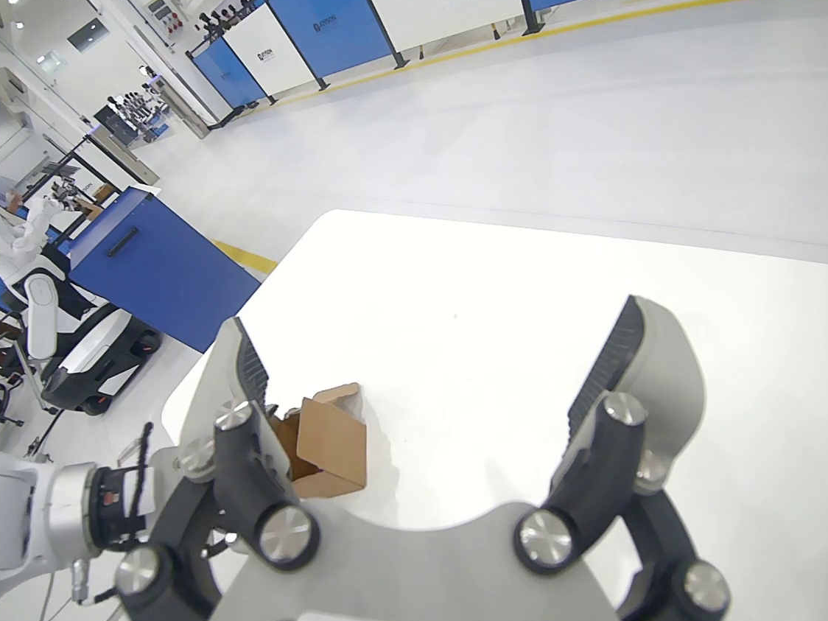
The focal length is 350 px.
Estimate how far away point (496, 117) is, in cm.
227.3
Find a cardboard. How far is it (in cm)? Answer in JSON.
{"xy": [321, 436], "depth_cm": 40.4}
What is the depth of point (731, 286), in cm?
39.2
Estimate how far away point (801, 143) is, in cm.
122.0
